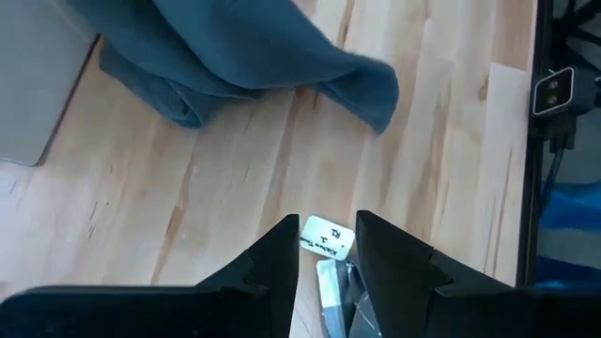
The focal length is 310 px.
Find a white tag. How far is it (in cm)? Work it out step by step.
Pixel: (327, 234)
Endpoints: (320, 255), (333, 222)
Size in the image = sqrt((333 - 320)^2 + (255 - 222)^2) = 35 px
Real size ≈ 3.4 cm
Distance = focal length * real size / size in the image = 310 * 3.4 / 35 = 30.1 cm
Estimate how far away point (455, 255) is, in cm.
31.7
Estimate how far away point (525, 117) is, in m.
0.353
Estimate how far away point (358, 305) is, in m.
0.272
